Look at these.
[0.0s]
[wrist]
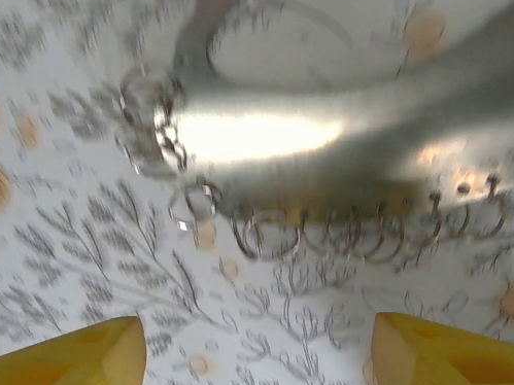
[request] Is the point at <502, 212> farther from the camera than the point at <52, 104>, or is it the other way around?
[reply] the point at <52, 104>
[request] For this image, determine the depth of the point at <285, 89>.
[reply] 6 inches
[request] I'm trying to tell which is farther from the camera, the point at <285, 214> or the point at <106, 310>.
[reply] the point at <106, 310>
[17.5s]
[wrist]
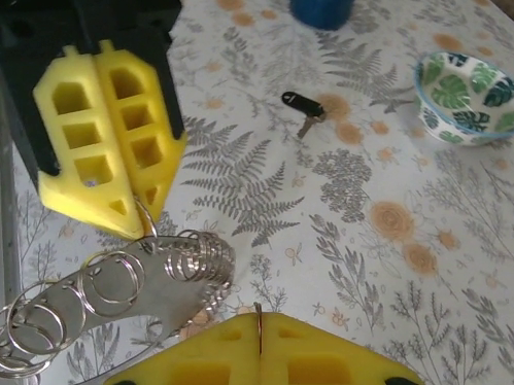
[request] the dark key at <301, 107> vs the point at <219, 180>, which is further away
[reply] the dark key at <301, 107>
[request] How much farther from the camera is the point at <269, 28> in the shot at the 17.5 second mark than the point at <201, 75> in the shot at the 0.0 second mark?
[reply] 14 inches
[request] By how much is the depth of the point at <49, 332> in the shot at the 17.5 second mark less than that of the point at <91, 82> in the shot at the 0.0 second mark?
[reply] 2 inches
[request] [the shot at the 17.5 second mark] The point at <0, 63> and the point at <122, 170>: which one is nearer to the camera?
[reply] the point at <0, 63>
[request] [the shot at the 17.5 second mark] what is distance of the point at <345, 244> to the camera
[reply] 14 inches
